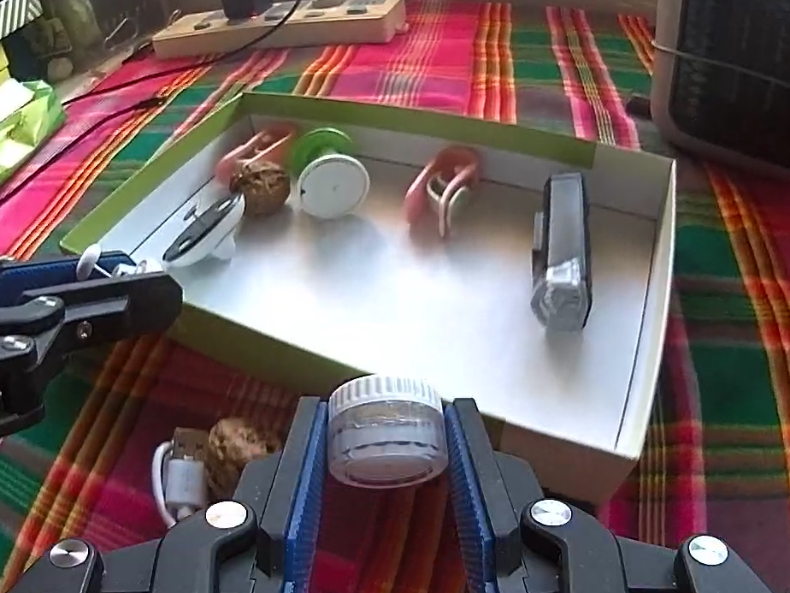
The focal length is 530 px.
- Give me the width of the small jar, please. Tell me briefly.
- The real-world width of the small jar is close to 2.5 centimetres.
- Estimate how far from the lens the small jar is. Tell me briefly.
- The small jar lies at roughly 10.7 centimetres from the camera.
